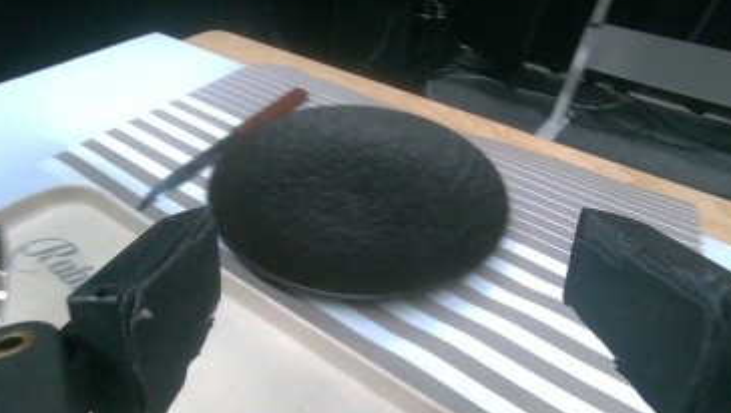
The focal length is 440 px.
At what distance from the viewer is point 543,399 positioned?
8.74 inches

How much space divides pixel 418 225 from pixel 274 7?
1379mm

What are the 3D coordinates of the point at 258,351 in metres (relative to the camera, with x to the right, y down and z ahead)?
(-0.056, 0.076, 0.226)

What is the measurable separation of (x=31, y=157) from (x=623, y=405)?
439 mm

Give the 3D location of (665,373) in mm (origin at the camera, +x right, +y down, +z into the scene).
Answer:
(48, 27, 71)

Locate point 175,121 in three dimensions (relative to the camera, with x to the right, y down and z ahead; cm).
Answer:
(-17.4, -7.8, 39.4)

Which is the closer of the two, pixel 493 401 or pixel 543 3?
pixel 493 401

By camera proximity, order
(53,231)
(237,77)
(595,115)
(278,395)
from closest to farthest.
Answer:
(278,395)
(53,231)
(237,77)
(595,115)

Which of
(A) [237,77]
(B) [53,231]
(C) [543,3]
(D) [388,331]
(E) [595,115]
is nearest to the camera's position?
(D) [388,331]

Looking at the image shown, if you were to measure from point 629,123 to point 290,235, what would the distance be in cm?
183.2

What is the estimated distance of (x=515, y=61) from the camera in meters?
1.603

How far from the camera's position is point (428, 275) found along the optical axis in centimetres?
25.2

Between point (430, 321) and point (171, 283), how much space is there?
20.1 cm

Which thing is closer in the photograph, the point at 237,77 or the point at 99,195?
the point at 99,195

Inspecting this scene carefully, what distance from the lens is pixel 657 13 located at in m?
1.529

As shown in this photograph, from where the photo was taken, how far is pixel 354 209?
1.010 ft

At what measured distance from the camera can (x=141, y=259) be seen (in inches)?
2.72

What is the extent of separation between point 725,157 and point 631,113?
35.0cm

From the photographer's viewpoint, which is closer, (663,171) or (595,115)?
(663,171)

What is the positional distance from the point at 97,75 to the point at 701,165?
5.979 ft

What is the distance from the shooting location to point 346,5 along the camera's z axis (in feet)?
4.805

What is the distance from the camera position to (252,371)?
21.8 cm

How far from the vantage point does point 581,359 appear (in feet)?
0.789
